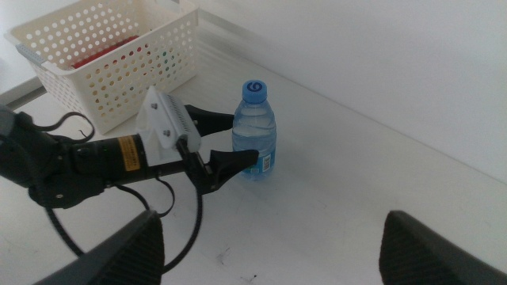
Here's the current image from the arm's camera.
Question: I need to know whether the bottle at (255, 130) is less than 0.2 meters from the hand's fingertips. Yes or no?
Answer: No.

